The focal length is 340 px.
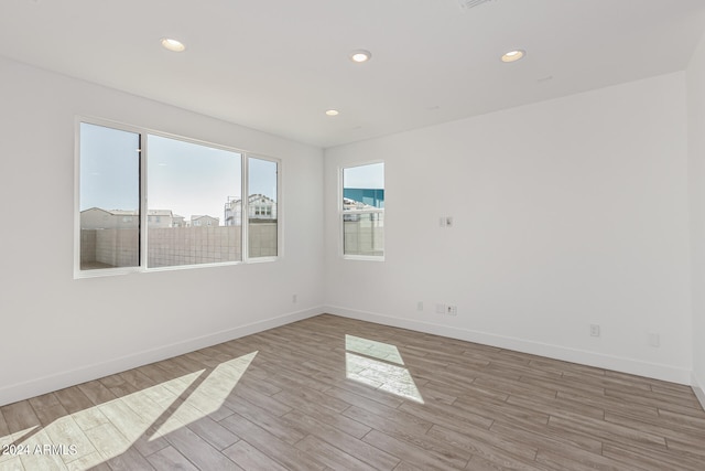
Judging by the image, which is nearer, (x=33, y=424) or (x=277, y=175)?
(x=33, y=424)

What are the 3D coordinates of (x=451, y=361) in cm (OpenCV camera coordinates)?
(102, 130, 348)

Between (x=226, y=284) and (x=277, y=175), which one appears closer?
(x=226, y=284)

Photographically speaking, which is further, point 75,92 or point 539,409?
point 75,92

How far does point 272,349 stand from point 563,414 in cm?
286

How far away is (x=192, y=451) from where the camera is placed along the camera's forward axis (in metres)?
2.05

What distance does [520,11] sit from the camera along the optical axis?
2.13 m

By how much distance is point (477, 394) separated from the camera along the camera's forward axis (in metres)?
2.77

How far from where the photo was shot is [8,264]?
2.65 metres

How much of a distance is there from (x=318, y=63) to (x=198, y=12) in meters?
0.94

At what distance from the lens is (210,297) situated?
4.04 metres

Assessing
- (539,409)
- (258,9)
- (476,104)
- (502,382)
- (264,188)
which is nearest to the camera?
(258,9)

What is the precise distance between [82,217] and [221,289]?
1.62m

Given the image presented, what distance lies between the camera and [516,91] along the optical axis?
10.9 ft

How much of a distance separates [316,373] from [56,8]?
3306 millimetres

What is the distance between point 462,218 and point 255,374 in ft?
9.61

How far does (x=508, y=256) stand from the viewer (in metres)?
3.85

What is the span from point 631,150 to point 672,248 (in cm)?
96

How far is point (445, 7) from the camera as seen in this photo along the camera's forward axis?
82.2 inches

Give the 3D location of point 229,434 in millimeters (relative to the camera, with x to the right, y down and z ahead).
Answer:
(-819, 1323, 2236)

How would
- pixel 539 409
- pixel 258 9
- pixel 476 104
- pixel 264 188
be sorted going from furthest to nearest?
1. pixel 264 188
2. pixel 476 104
3. pixel 539 409
4. pixel 258 9

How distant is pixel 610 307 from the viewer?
325cm

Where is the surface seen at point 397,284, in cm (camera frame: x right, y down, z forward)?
(64, 69, 478)
